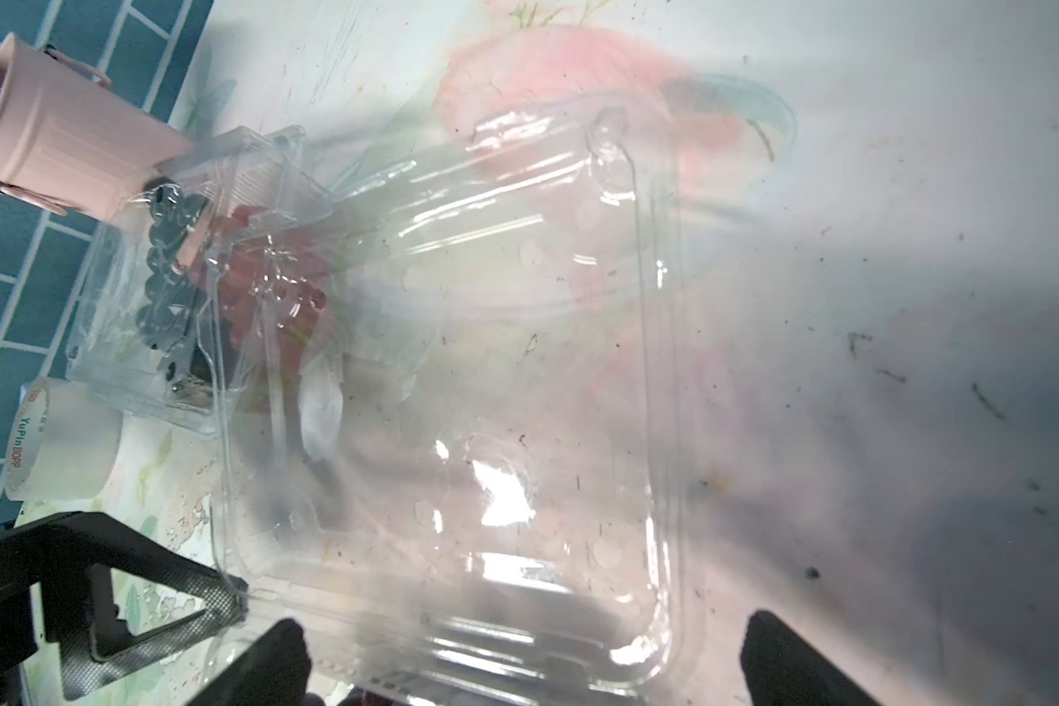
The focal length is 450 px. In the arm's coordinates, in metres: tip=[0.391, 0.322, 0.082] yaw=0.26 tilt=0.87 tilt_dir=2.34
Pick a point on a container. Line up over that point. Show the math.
Container: at (447, 506)
Going straight down, the gripper lands at: (614, 584)
Gap right in the image ~ -0.072 m
Gap up in the image ~ 0.023 m
Image right, in the arm's axes = (cos(yaw), sin(yaw)) = (cos(0.26), sin(0.26)) = (0.966, 0.257)
Image up, in the arm's axes = (-sin(yaw), cos(yaw)) = (-0.257, 0.966)
Move = gap right * image right + gap up * image up = -0.072 * (0.966, 0.257) + 0.023 * (-0.257, 0.966) = (-0.075, 0.004) m
New position = tip + move = (0.391, 0.322) + (-0.075, 0.004) = (0.316, 0.326) m
Distance to move = sqrt((-0.075)**2 + 0.004**2) = 0.075 m
Already lined up (within 0.02 m)? 0.075 >= 0.02, so no
